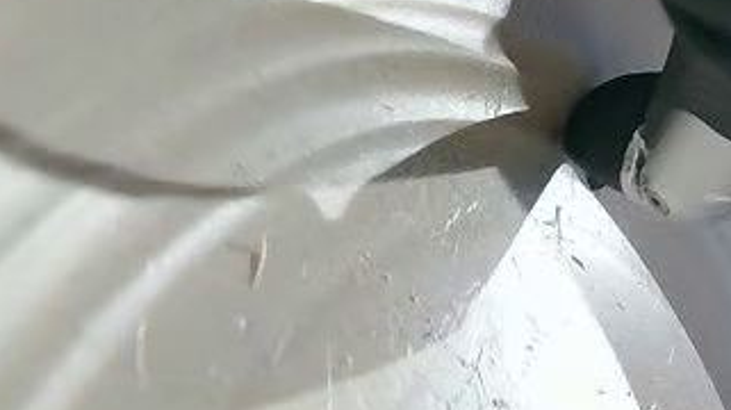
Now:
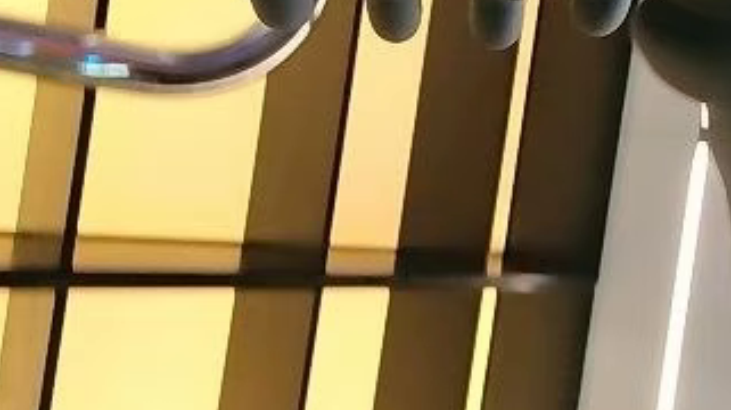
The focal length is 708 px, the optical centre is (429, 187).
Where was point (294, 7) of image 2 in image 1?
moved
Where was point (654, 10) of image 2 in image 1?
on the gripper
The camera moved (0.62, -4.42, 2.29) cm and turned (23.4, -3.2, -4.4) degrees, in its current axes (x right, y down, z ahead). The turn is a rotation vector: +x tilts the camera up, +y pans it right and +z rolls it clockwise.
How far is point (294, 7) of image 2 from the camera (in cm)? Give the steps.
Same point in image 1: it moved, so can't triangulate
Depth ≈ 15.6 cm
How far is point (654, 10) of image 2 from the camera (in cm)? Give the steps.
Same point in image 1: it moves with the camera, so can't triangulate
Depth ≈ 6.1 cm
